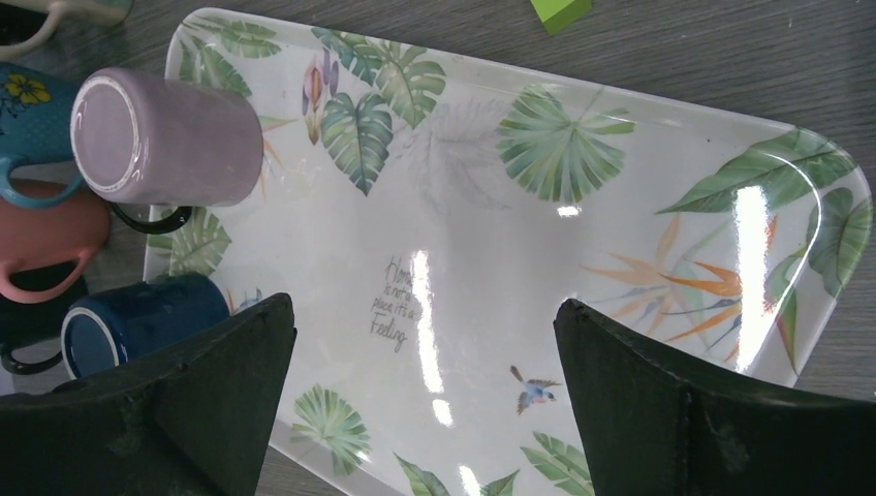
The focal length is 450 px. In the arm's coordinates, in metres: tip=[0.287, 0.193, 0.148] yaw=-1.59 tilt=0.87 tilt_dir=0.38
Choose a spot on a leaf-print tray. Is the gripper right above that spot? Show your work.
Leaf-print tray: pixel (481, 190)
Where the gripper would land: (517, 266)
Offset right in the image ≈ -0.022 m
Offset up in the image ≈ 0.045 m
Image right, in the arm's axes = (cos(yaw), sin(yaw)) = (cos(-1.59), sin(-1.59)) = (-0.019, -1.000)
Image up, in the arm's axes = (-sin(yaw), cos(yaw)) = (1.000, -0.019)
Move = offset right × image right + offset up × image up = -0.022 × (-0.019, -1.000) + 0.045 × (1.000, -0.019) = (0.045, 0.021) m
New position = tip + move = (0.287, 0.193) + (0.045, 0.021) = (0.332, 0.214) m
Distance to move = √(0.045² + 0.021²) = 0.050 m
Lined up (within 0.02 m)? 0.050 ≥ 0.02, so no
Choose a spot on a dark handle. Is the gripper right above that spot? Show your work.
Dark handle: pixel (162, 226)
Where the gripper would land: (517, 266)
Offset right in the image ≈ -0.273 m
Offset up in the image ≈ 0.021 m
Image right, in the arm's axes = (cos(yaw), sin(yaw)) = (cos(-1.59), sin(-1.59)) = (-0.019, -1.000)
Image up, in the arm's axes = (-sin(yaw), cos(yaw)) = (1.000, -0.019)
Move = offset right × image right + offset up × image up = -0.273 × (-0.019, -1.000) + 0.021 × (1.000, -0.019) = (0.026, 0.273) m
New position = tip + move = (0.287, 0.193) + (0.026, 0.273) = (0.313, 0.466) m
Distance to move = √(0.026² + 0.273²) = 0.274 m
Lined up (within 0.02 m)? 0.274 ≥ 0.02, so no
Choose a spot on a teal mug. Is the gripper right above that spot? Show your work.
Teal mug: pixel (37, 97)
Where the gripper would land: (517, 266)
Offset right in the image ≈ -0.356 m
Offset up in the image ≈ 0.119 m
Image right, in the arm's axes = (cos(yaw), sin(yaw)) = (cos(-1.59), sin(-1.59)) = (-0.019, -1.000)
Image up, in the arm's axes = (-sin(yaw), cos(yaw)) = (1.000, -0.019)
Move = offset right × image right + offset up × image up = -0.356 × (-0.019, -1.000) + 0.119 × (1.000, -0.019) = (0.126, 0.354) m
New position = tip + move = (0.287, 0.193) + (0.126, 0.354) = (0.413, 0.547) m
Distance to move = √(0.126² + 0.354²) = 0.376 m
Lined up (within 0.02 m)? 0.376 ≥ 0.02, so no
